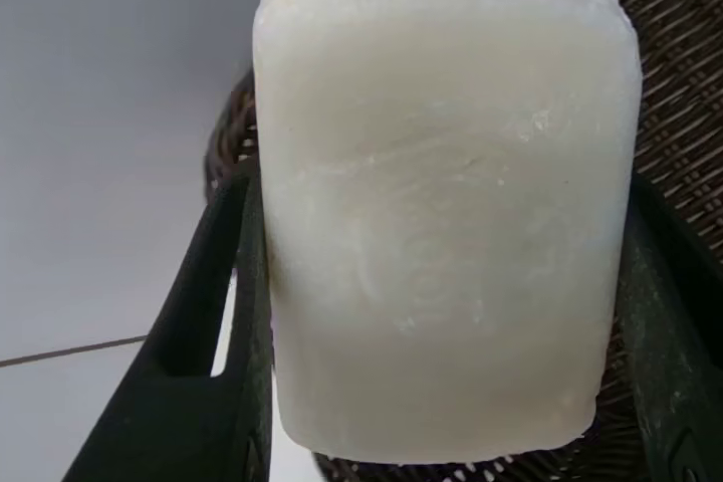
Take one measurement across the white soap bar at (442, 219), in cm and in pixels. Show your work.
Physical size ~ 6.1 cm
Endpoints: (266, 221), (623, 217)
Apparent size = sqrt((623 - 266)**2 + (221 - 217)**2) = 357 px
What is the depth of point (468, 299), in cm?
11.0
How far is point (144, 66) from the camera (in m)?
0.228
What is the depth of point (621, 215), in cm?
11.2
